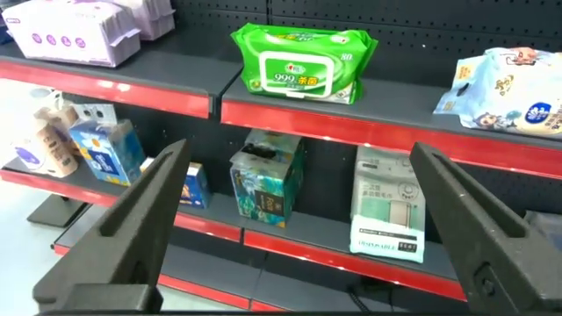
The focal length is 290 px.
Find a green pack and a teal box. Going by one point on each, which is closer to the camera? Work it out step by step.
Green pack: at (303, 60), depth: about 42.7 cm
Teal box: at (268, 180), depth: about 64.2 cm
Compare the depths: 42.7 < 64.2
Closer to the camera: green pack
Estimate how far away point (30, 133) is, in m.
0.779
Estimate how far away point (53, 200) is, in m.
1.320
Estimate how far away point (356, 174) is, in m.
0.755
